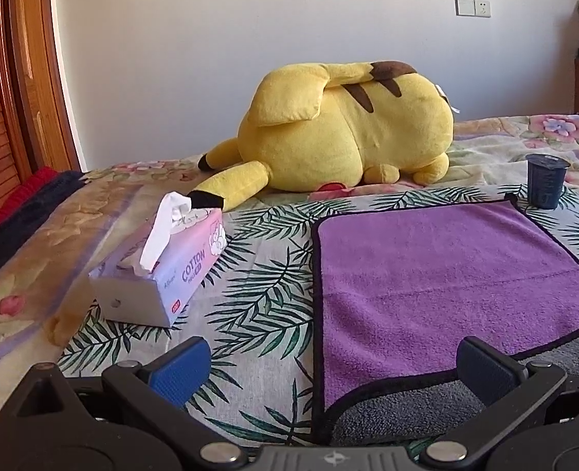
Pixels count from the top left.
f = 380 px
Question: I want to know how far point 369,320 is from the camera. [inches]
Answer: Looks like 11.6 inches.

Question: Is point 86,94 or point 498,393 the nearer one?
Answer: Closer: point 498,393

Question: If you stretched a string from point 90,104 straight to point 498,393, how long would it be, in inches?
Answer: Best guess: 74.7 inches.

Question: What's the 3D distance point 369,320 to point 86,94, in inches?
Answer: Best guess: 69.7 inches.

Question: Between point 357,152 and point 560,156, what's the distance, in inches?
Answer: Looks like 18.7 inches.

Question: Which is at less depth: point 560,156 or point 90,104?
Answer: Point 560,156, by the look of it.

